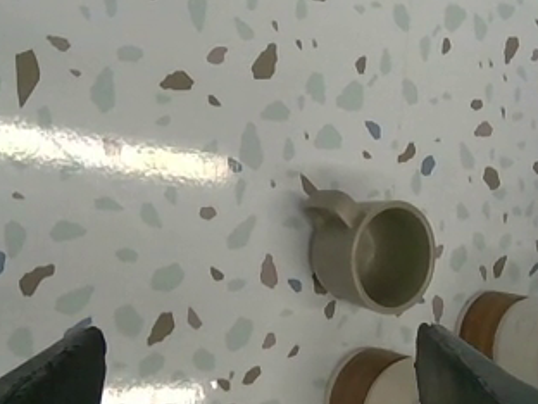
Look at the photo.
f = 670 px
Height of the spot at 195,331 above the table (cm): 0.0
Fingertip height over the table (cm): 21.4
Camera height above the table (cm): 33.8
